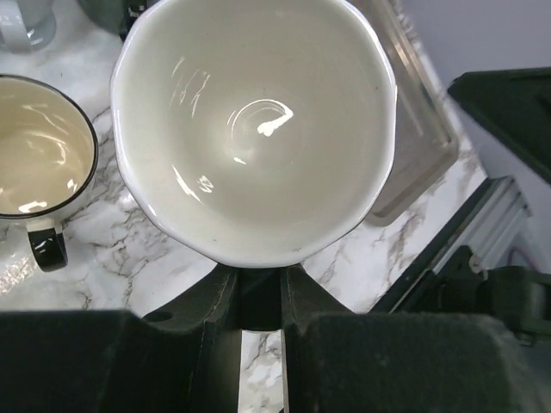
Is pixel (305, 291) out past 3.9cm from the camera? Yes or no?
yes
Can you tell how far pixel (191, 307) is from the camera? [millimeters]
Pixel (191, 307) sits about 81mm away.
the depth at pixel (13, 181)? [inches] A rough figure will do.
Roughly 11in.
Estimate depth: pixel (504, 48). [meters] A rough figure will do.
About 0.53m.
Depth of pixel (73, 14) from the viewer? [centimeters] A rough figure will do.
It's about 31cm away.
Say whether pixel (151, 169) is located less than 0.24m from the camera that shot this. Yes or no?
yes
